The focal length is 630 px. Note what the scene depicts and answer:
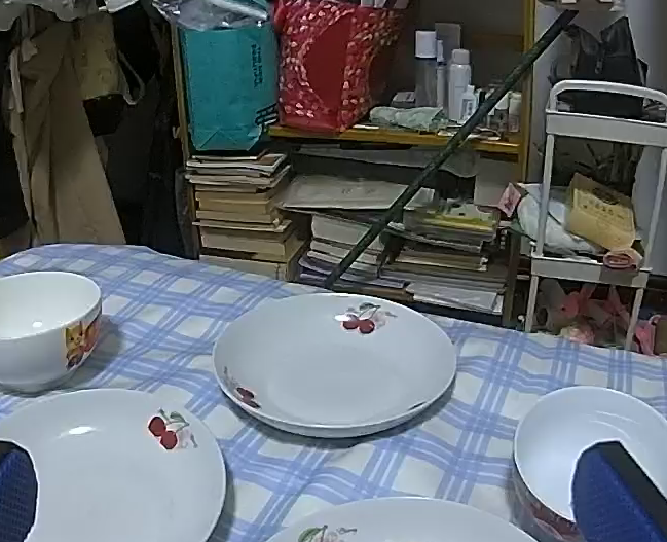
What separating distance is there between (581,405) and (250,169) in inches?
36.88

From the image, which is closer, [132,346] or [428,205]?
[132,346]

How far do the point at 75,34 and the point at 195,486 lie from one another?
3.568 ft

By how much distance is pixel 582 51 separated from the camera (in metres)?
0.832

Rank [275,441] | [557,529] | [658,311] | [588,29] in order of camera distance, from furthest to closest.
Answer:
1. [658,311]
2. [588,29]
3. [275,441]
4. [557,529]

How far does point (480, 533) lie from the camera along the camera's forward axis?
333 mm

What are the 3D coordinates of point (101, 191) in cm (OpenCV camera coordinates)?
(-48.1, -16.4, 124.9)

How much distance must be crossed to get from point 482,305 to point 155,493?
0.914 m

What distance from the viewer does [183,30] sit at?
42.65 inches

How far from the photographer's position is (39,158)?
120.9 centimetres

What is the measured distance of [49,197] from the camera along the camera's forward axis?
1.261 m

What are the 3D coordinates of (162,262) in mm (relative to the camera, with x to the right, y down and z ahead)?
(-189, -9, 686)

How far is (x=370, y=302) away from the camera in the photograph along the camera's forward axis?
560 mm

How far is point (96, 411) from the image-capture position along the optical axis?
1.414 feet

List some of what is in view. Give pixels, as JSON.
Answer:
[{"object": "large white bowl", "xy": [28, 329]}]

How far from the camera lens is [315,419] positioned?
0.455 m

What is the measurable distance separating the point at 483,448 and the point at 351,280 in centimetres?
87.2

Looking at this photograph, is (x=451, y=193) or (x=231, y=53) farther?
(x=451, y=193)
